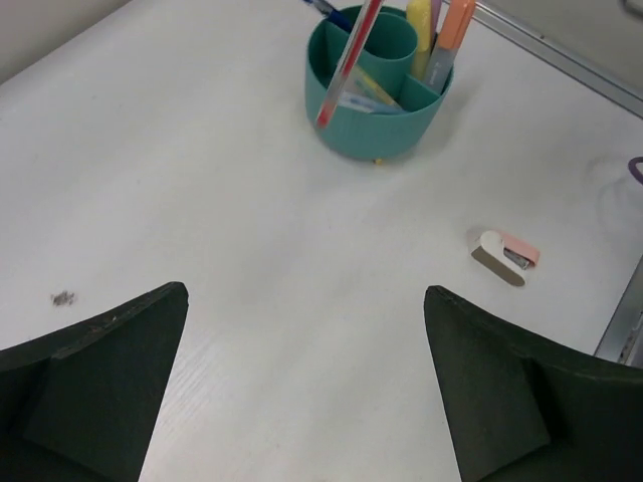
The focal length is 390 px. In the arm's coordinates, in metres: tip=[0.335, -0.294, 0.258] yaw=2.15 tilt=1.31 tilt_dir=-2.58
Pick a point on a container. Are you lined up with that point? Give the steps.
Container: pixel (377, 111)
Spot straight below the gripper: (290, 369)
Error right in the picture ≈ 0.069 m
Error up in the picture ≈ 0.215 m
Picture right, in the arm's axes = (cos(yaw), sin(yaw)) = (cos(2.15), sin(2.15)) = (-0.547, 0.837)
Picture up, in the arm's axes = (-sin(yaw), cos(yaw)) = (-0.837, -0.547)
Move = error right * picture right + error up * picture up = 0.069 * (-0.547, 0.837) + 0.215 * (-0.837, -0.547) = (-0.218, -0.060) m
New position = tip + move = (0.335, -0.294) + (-0.218, -0.060) = (0.117, -0.354) m
Length of the move = sqrt((-0.218)^2 + (-0.060)^2) = 0.226 m
Lined up (within 0.02 m)? 0.226 >= 0.02, so no
